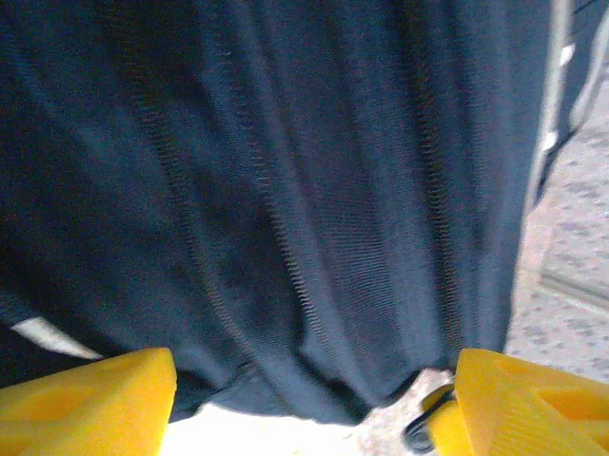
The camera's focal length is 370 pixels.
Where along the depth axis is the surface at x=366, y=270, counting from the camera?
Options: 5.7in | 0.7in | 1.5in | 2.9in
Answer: 5.7in
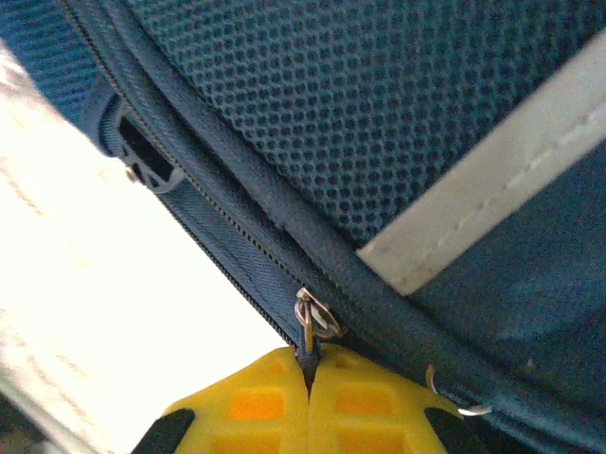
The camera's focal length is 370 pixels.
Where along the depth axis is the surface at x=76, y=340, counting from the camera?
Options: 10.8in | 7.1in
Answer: 10.8in
